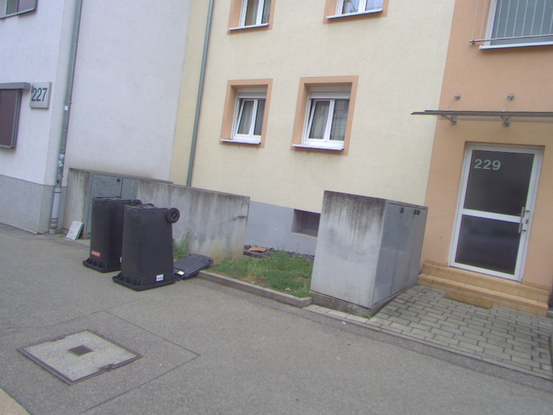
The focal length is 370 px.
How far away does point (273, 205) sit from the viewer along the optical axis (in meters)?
8.32

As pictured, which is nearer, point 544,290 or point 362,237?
point 362,237

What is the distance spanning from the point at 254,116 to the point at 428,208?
4.72 metres

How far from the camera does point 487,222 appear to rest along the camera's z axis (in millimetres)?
6001

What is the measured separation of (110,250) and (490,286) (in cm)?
575

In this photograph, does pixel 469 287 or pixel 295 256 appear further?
pixel 295 256

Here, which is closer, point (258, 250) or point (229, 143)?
point (258, 250)

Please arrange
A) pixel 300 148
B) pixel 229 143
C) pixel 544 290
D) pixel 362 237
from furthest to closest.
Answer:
pixel 229 143 > pixel 300 148 > pixel 544 290 > pixel 362 237

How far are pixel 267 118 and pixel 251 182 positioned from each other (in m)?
1.46

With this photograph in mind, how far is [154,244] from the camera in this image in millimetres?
4895

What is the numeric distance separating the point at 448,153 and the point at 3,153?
952 centimetres

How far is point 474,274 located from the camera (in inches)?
235

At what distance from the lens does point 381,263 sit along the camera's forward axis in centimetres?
425

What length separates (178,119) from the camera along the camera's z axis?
1023cm

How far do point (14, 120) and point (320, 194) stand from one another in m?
6.79

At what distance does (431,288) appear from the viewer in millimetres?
5777

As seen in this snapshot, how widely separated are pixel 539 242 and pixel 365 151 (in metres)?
3.25

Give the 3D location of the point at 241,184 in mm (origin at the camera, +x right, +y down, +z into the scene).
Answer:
(-815, -529, 8890)

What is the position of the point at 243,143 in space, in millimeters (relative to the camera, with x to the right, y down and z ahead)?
(-751, -1423, 8776)

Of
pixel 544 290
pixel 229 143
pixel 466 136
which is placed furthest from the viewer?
pixel 229 143

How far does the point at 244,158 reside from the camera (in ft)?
29.0

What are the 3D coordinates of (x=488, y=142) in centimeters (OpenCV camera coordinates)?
(346, -102, 588)

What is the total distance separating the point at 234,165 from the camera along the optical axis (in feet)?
29.6
